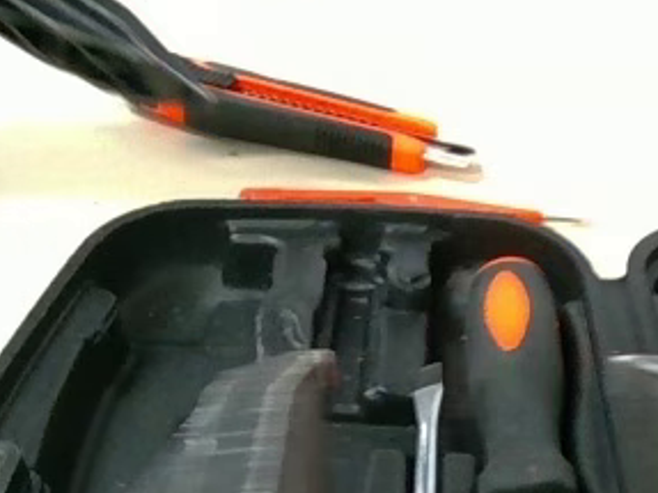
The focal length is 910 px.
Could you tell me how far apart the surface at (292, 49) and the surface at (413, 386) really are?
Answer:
Roughly 267 millimeters
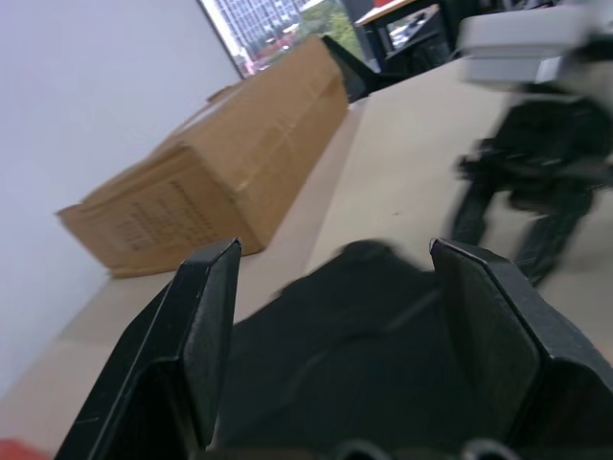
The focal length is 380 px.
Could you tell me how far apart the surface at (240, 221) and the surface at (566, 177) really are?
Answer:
Roughly 294 millimeters
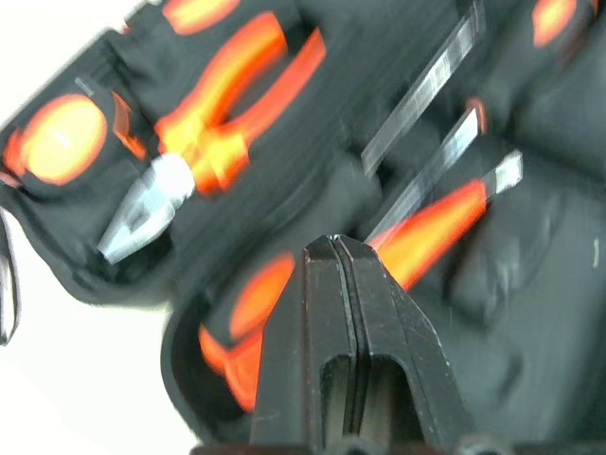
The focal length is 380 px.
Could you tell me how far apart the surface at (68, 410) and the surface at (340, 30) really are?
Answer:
Roughly 204 millimeters
